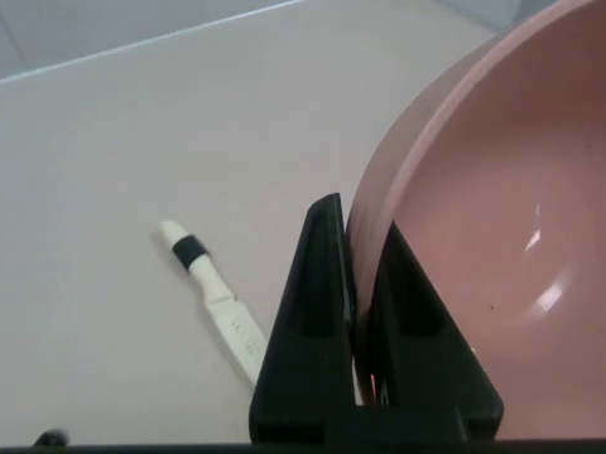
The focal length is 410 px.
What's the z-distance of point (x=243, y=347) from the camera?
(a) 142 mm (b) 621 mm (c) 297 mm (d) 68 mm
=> c
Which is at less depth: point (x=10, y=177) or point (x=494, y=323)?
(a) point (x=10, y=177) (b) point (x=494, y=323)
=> b
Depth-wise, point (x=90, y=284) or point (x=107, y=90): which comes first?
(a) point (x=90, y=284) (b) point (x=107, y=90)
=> a
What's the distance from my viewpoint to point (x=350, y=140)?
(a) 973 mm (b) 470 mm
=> b
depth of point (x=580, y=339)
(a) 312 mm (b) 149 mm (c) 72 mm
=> b
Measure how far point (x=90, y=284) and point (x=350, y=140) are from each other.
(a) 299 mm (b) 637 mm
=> a
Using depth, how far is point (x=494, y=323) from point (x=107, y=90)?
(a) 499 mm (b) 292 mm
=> a
